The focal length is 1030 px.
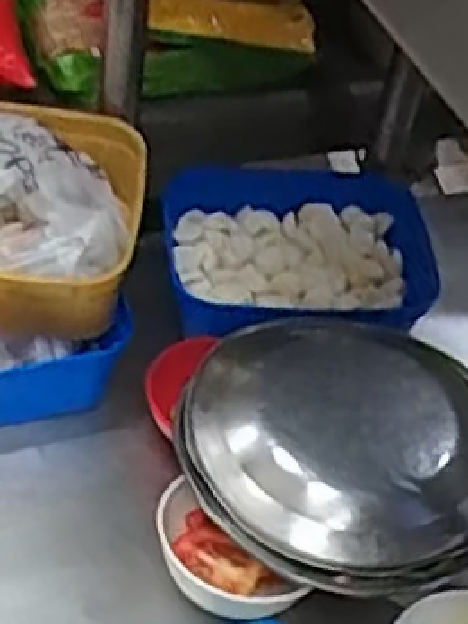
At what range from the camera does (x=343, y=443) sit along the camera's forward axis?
0.62 metres

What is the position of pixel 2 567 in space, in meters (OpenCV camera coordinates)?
(-0.146, 0.161, 0.627)

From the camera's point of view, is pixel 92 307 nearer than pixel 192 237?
Yes

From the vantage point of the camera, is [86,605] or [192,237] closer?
[86,605]

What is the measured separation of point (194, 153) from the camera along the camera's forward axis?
90.5cm

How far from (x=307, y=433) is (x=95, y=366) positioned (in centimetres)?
16.5

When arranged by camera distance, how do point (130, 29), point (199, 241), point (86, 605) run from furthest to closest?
point (199, 241)
point (130, 29)
point (86, 605)

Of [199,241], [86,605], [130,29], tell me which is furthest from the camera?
[199,241]

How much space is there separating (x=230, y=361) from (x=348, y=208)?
24.1cm

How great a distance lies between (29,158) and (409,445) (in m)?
0.32

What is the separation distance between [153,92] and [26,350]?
0.840 ft

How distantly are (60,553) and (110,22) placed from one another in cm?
36.7

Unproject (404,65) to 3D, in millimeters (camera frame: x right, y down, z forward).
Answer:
(127, -184, 835)

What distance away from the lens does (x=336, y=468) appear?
61.0 cm

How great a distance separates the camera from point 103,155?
74.5cm

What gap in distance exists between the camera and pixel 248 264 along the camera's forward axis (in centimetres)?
82.9

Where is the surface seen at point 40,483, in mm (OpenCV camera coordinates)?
(-132, 116, 687)

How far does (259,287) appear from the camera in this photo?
818mm

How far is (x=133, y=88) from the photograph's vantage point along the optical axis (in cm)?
78.6

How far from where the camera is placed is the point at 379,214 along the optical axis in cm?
88.1

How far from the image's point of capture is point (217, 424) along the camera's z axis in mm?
654

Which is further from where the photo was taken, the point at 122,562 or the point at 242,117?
the point at 242,117

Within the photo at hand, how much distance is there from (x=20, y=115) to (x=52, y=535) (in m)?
0.30
